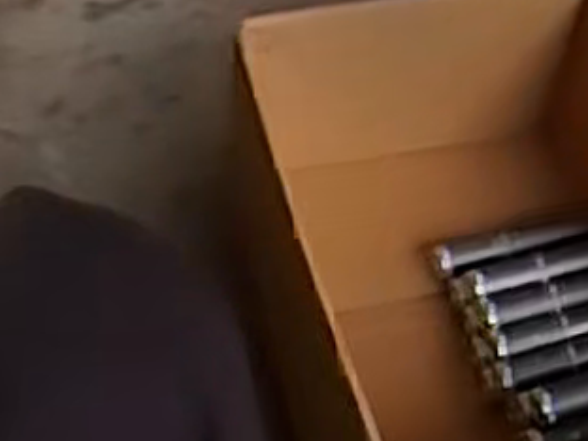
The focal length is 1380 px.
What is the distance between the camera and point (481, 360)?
95.1cm

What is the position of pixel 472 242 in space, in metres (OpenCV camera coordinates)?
(0.133, 0.016, 1.026)

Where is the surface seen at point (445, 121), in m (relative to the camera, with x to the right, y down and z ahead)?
(0.118, -0.077, 1.071)

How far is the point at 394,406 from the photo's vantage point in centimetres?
95.3

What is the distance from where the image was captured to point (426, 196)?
1068 millimetres

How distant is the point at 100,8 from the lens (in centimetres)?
122.4

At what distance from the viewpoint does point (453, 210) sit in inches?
41.84

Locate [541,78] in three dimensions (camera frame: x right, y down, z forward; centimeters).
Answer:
(19.2, -11.1, 106.9)

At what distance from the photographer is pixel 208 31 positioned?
1.213 m

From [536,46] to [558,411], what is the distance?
11.76 inches

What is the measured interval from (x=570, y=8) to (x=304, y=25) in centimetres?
21.1

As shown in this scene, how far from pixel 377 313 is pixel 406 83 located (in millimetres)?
173

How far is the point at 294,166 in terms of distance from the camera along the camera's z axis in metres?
1.063

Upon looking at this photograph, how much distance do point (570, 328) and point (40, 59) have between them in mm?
513

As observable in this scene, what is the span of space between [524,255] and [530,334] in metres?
0.076

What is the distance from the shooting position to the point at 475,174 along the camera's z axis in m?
1.085

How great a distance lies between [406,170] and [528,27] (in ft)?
0.485

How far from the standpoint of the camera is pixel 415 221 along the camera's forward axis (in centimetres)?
105.6
